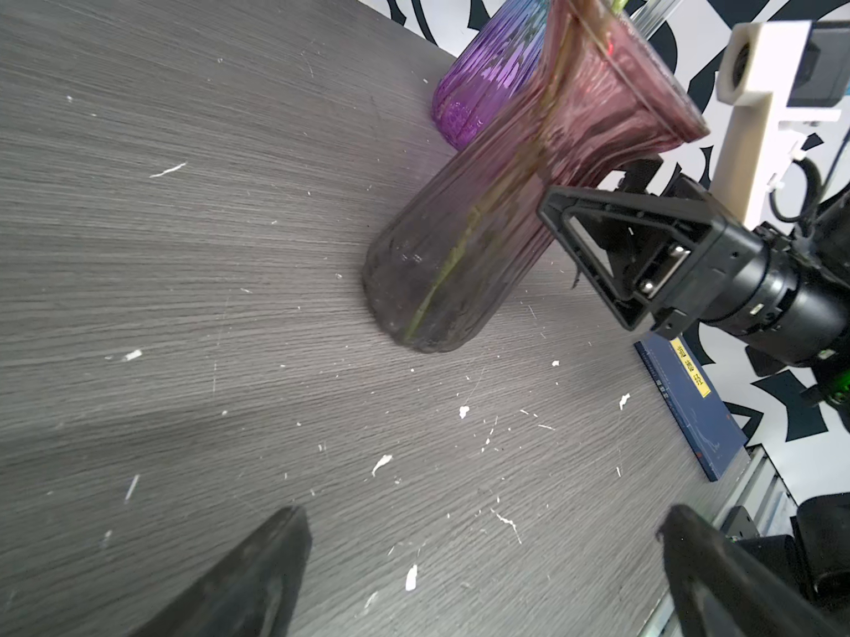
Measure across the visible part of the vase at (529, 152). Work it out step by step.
Physical span: about 21.2 cm
Edge pixels: (366, 295), (649, 48)
Apparent span = sqrt((649 - 366)^2 + (295 - 48)^2) = 376 px
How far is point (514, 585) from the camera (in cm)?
24.3
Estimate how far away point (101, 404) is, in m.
0.164
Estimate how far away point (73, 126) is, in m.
0.208
